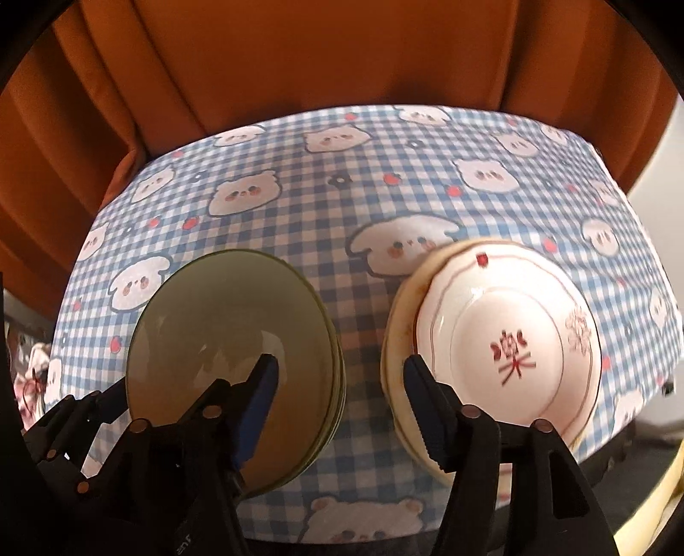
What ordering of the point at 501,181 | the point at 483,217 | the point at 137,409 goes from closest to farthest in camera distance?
the point at 137,409, the point at 483,217, the point at 501,181

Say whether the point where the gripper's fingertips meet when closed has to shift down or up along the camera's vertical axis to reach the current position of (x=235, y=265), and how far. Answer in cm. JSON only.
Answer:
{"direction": "up", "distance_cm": 5.2}

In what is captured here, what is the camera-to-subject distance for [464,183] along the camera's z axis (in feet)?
0.971

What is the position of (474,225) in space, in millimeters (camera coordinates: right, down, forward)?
(151, -76, 260)

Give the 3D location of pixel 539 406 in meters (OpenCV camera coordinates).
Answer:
(0.159, 0.090, 0.150)

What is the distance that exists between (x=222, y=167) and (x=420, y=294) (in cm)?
35.3

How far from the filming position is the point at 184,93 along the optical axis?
0.301 meters

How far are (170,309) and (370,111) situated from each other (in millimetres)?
448

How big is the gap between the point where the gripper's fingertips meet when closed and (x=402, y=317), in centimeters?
6.6

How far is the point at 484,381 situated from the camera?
167 millimetres

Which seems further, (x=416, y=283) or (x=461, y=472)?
(x=416, y=283)

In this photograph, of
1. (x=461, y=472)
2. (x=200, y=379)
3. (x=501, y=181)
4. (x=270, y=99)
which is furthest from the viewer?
(x=270, y=99)

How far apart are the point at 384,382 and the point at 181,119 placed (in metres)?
0.536

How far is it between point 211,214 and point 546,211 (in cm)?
45.9

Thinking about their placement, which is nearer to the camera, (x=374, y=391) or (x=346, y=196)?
(x=374, y=391)

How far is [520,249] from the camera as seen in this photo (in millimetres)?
184

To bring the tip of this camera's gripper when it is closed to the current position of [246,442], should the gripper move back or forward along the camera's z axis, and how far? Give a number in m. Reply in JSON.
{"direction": "back", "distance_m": 0.057}

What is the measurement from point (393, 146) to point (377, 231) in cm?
17.4

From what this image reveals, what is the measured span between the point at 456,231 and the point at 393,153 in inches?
6.15

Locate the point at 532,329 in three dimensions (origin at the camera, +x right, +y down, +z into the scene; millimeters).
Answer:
(162, 31, 178)

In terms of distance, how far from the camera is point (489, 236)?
0.254m

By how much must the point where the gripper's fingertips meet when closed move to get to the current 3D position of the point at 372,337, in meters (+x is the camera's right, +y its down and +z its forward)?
(0.026, 0.000, 0.087)

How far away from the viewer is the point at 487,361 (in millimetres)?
173

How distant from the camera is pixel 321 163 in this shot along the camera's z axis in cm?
32.6

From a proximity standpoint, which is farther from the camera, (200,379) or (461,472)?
(200,379)

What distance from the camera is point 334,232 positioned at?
0.882 feet
